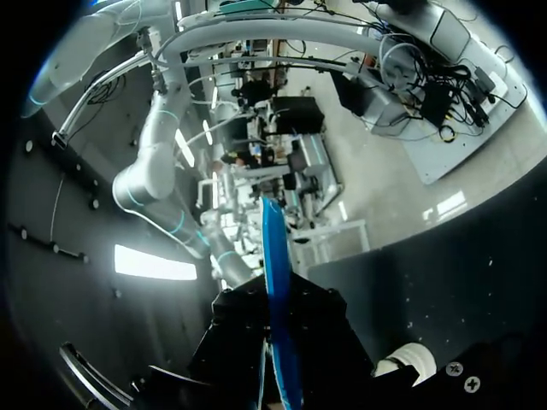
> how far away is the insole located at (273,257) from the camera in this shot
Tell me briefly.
Around 0.3 feet.
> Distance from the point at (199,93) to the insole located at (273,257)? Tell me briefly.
19.9 feet
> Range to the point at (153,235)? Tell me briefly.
Depth: 9.5 feet.
